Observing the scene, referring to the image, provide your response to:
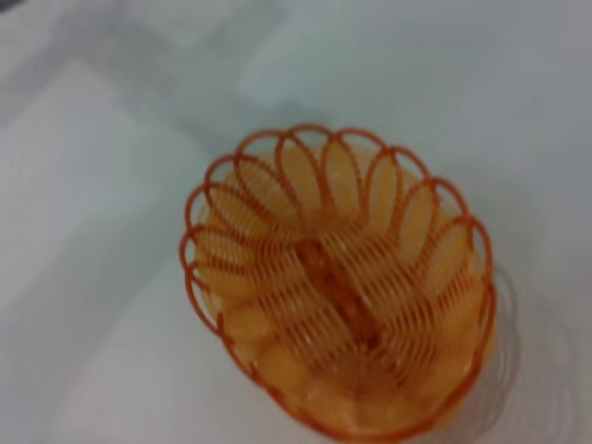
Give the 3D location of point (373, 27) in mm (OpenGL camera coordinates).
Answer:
(58, 160, -460)

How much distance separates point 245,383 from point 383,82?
0.242 meters

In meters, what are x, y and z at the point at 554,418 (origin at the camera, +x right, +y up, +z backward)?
(0.112, -0.087, -0.252)

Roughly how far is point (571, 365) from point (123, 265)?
0.264 metres

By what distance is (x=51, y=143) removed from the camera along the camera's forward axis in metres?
0.456

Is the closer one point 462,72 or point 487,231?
point 487,231

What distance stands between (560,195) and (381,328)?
13.8cm

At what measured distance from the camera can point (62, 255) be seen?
380mm

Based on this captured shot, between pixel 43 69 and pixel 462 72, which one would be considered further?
pixel 43 69

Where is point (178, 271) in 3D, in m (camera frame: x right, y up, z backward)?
(-0.077, -0.030, -0.351)

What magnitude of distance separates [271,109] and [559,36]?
0.213m

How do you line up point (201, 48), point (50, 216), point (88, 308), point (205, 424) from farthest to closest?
point (201, 48)
point (50, 216)
point (88, 308)
point (205, 424)

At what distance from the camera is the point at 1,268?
385 millimetres

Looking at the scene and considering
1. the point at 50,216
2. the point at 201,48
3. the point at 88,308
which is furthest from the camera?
the point at 201,48

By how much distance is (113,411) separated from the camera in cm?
30.4

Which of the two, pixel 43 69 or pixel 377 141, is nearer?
pixel 377 141

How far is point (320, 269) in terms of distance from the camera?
0.965ft

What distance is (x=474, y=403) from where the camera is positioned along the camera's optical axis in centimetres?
26.4

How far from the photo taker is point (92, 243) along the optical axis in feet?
1.248

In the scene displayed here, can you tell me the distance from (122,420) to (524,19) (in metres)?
0.388

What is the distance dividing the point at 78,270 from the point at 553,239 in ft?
0.953

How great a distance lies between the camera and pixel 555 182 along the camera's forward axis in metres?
0.329

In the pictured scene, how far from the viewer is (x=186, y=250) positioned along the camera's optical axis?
36.2 cm
